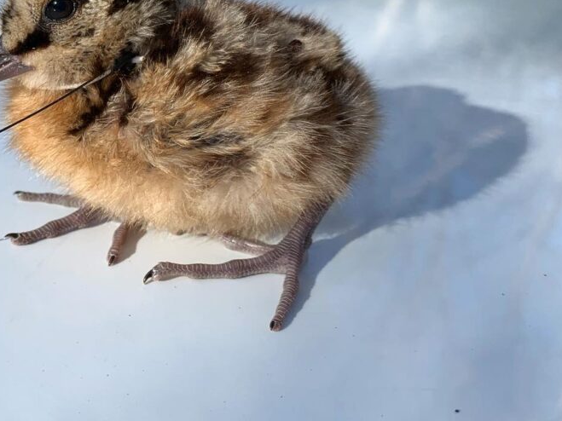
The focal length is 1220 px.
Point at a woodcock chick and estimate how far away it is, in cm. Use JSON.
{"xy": [175, 106], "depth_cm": 25.0}
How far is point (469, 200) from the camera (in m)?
0.285
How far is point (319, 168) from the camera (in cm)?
25.8
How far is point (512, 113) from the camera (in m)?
0.324
